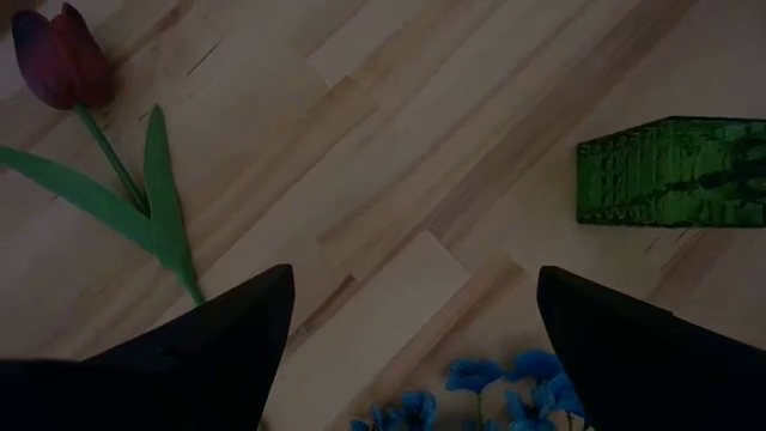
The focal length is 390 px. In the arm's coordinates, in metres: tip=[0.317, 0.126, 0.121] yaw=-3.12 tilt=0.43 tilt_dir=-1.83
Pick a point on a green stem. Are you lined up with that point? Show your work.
Green stem: pixel (139, 198)
Where the gripper would land: (377, 265)
Offset right in the image: about -0.132 m
Offset up in the image: about 0.038 m
Image right, in the arm's axes = (cos(yaw), sin(yaw)) = (cos(-3.12), sin(-3.12)) = (-1.000, -0.022)
Image up, in the arm's axes = (-sin(yaw), cos(yaw)) = (0.022, -1.000)
Move = offset right * image right + offset up * image up = -0.132 * (-1.000, -0.022) + 0.038 * (0.022, -1.000) = (0.133, -0.035) m
Target = tip + move = (0.317, 0.126) + (0.133, -0.035) = (0.450, 0.091) m
Distance to move = sqrt(0.133^2 + (-0.035)^2) = 0.138 m
Lined up (within 0.02 m)? 0.138 >= 0.02, so no
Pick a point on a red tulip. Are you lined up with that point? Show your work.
Red tulip: pixel (65, 67)
Where the gripper would land: (377, 265)
Offset right in the image: about -0.156 m
Offset up in the image: about 0.098 m
Image right, in the arm's axes = (cos(yaw), sin(yaw)) = (cos(-3.12), sin(-3.12)) = (-1.000, -0.022)
Image up, in the arm's axes = (-sin(yaw), cos(yaw)) = (0.022, -1.000)
Move = offset right * image right + offset up * image up = -0.156 * (-1.000, -0.022) + 0.098 * (0.022, -1.000) = (0.158, -0.095) m
Target = tip + move = (0.317, 0.126) + (0.158, -0.095) = (0.475, 0.031) m
Distance to move = sqrt(0.158^2 + (-0.095)^2) = 0.184 m
Lined up (within 0.02 m)? 0.184 >= 0.02, so no
